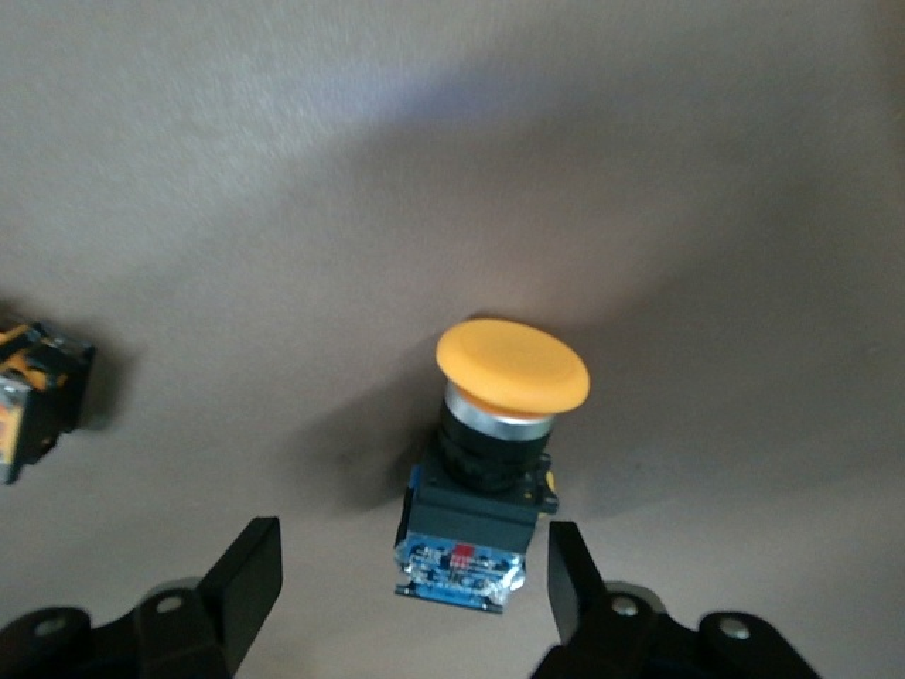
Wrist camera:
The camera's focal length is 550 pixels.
- how much do i slide the jaws over and up or down so they're lined up on the yellow button
- 0.9 inches to the right; 2.2 inches up.
- Quick one: depth of the yellow button?
- 5.2 inches.
